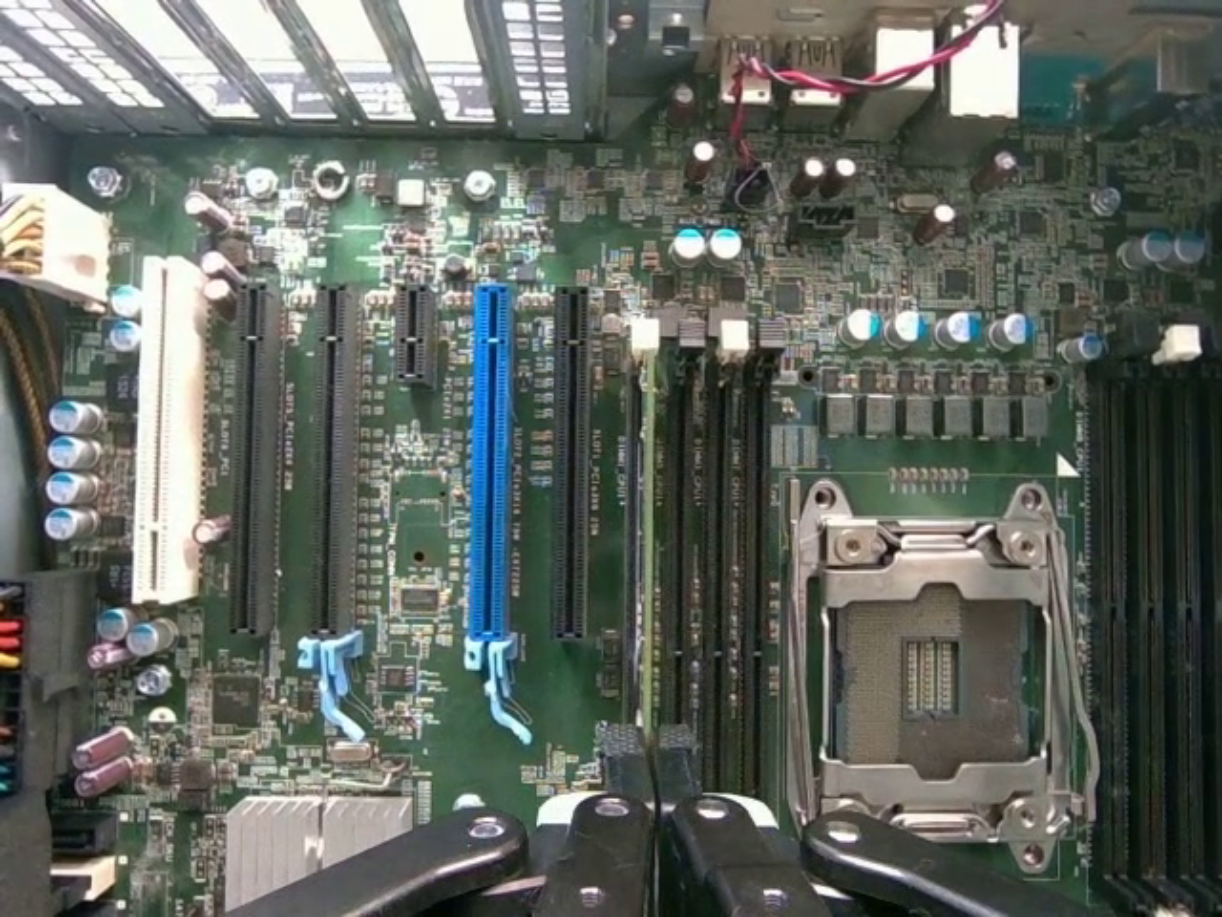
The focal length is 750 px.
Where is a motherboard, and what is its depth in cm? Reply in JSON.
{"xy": [569, 440], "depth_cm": 19.7}
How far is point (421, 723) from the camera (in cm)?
19.7
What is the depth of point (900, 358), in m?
0.20
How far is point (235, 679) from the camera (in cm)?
19.6
